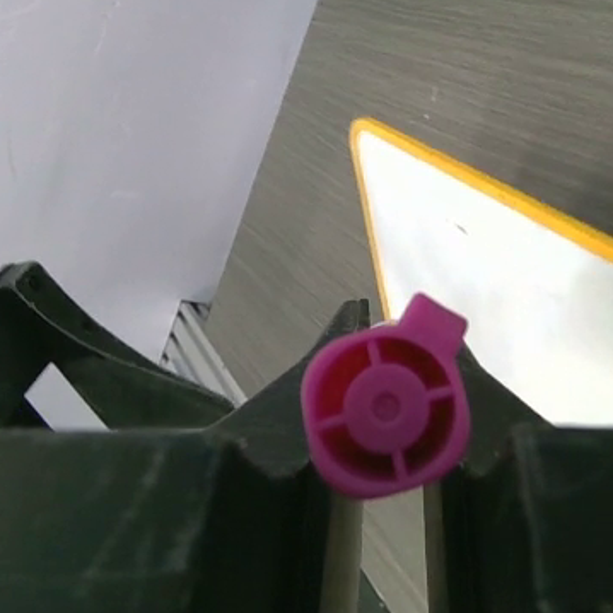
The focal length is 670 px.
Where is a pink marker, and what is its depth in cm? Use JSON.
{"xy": [383, 393], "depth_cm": 7.0}
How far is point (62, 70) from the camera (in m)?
0.622
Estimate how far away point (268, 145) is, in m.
0.704
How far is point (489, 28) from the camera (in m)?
0.475
